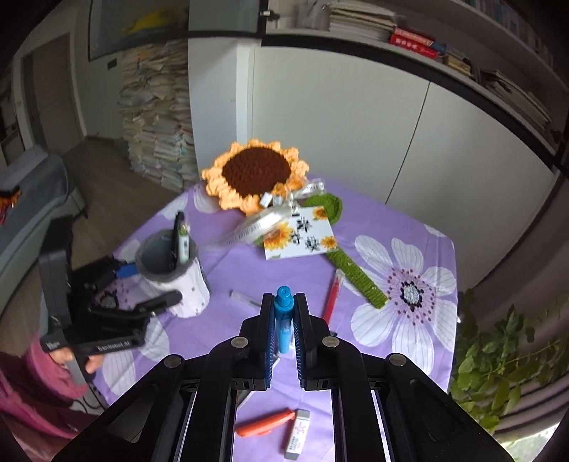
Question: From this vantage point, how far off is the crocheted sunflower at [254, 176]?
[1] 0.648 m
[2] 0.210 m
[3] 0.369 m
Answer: 3

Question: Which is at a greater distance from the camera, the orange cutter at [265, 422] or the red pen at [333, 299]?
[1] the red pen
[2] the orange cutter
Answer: 1

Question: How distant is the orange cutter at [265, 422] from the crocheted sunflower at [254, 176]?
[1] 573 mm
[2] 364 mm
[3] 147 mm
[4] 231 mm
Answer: 2

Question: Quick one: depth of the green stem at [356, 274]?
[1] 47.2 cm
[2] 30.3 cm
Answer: 2

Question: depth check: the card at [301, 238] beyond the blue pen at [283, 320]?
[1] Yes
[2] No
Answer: 1

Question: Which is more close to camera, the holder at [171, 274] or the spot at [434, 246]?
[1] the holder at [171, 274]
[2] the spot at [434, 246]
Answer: 1

